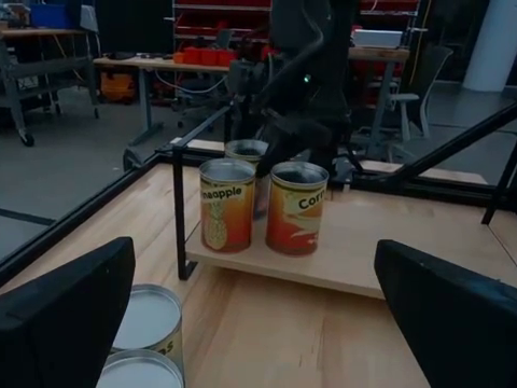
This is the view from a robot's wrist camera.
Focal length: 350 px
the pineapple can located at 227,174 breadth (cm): 6.0
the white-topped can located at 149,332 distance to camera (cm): 25.9
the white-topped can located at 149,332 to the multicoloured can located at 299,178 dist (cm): 24.7
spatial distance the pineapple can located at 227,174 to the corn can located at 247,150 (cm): 8.2
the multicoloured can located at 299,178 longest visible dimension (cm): 11.5
